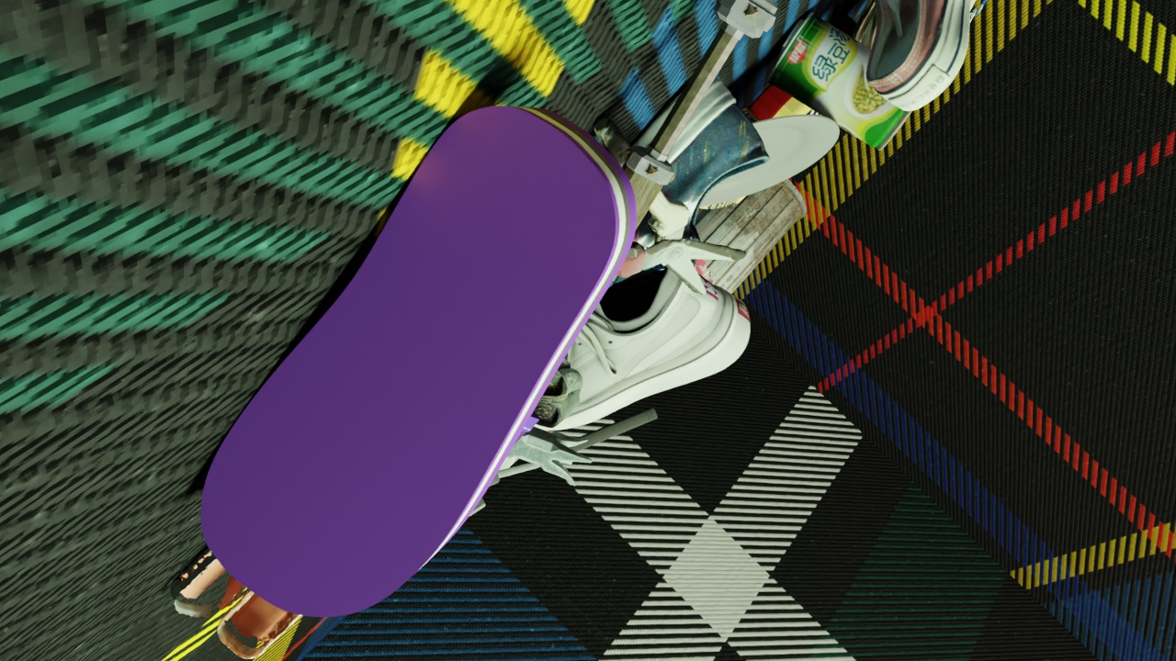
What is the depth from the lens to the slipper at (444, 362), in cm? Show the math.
Edges: (585, 134), (257, 596)
Actual span across the line of sight ≈ 26.0 cm
Apparent span = √((585 − 257)² + (596 − 134)²) = 567 px
Focal length ≈ 840 px
Depth = focal length × actual span / apparent span = 840 × 26.0 / 567 = 38.5 cm
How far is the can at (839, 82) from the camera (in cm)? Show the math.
Edges: (785, 42), (905, 119)
Actual span across the line of sight ≈ 12.4 cm
Apparent span = √((905 − 785)² + (119 − 42)²) = 143 px
Depth = focal length × actual span / apparent span = 840 × 12.4 / 143 = 72.8 cm
